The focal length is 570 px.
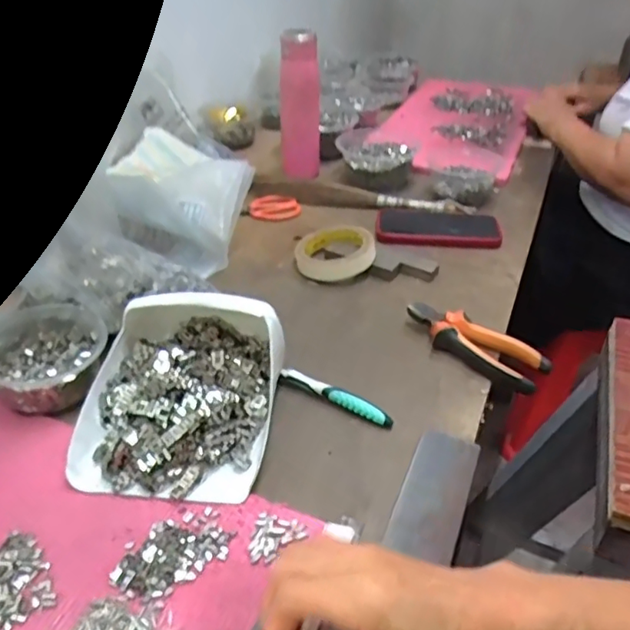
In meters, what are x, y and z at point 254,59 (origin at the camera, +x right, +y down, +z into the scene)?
(-0.121, -0.513, 1.145)

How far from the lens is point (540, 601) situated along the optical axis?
30.5 cm

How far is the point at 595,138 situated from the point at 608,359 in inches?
20.40

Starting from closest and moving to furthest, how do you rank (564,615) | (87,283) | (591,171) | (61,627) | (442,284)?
(564,615) < (61,627) < (87,283) < (442,284) < (591,171)

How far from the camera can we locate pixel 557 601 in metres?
0.31

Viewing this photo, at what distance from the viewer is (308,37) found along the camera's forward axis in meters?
0.83

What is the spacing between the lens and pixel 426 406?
52.4 cm

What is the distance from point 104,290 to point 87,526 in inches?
9.88

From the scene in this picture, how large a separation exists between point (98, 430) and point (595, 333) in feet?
3.19

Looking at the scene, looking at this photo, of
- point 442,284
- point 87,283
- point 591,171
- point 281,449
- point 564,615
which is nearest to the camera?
point 564,615

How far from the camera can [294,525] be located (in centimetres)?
41.0

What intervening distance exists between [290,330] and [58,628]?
0.36m

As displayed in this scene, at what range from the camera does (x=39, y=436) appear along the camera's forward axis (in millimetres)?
479

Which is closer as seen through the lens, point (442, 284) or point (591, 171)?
point (442, 284)

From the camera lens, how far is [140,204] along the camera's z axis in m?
0.69

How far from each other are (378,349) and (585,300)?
0.75 meters

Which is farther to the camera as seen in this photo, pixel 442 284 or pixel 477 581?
pixel 442 284

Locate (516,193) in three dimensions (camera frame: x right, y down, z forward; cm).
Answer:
(32.7, -19.7, 92.4)

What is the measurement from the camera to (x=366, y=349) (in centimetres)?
60.1

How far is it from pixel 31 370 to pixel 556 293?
1.00 meters

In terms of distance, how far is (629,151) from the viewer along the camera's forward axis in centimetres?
93.2

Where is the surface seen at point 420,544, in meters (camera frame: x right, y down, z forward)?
(0.076, 0.165, 0.411)

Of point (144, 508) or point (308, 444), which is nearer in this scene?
point (144, 508)
